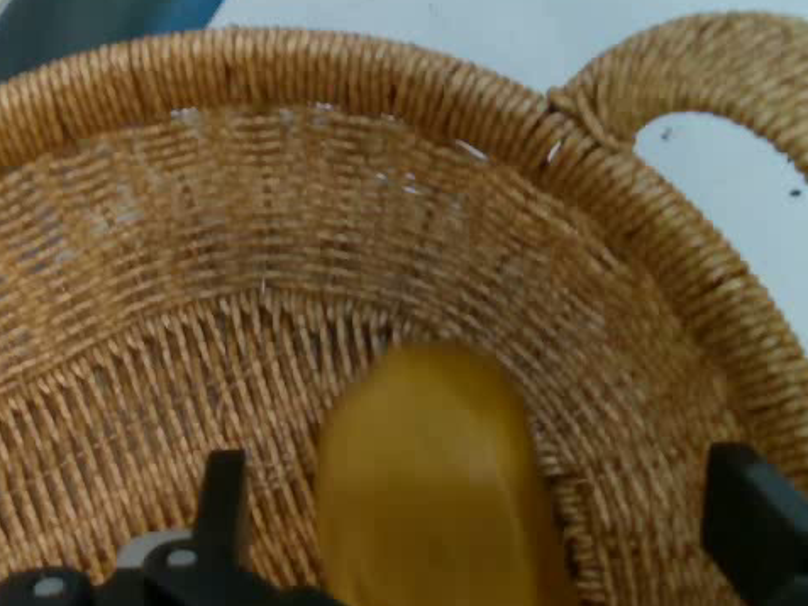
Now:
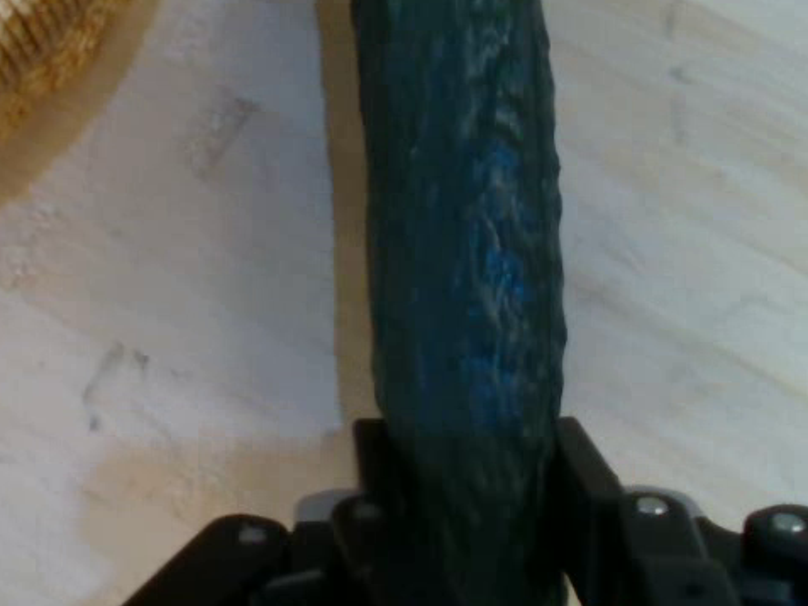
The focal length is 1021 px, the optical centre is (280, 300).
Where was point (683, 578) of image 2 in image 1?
on the gripper
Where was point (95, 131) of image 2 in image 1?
out of view
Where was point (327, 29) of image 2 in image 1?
out of view
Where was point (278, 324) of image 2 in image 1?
out of view
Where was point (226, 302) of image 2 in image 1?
out of view
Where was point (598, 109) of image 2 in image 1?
out of view
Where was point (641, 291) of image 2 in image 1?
out of view
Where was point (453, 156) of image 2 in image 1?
out of view
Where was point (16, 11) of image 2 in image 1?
out of view
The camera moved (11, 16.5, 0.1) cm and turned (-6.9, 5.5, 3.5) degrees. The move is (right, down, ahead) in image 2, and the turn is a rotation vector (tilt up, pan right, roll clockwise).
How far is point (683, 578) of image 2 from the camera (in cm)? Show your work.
Match in image 1: it moves with the camera, so can't triangulate
Depth ≈ 11.1 cm
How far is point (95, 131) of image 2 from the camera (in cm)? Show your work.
Match in image 1: out of view, so can't triangulate
Depth ≈ 26.0 cm
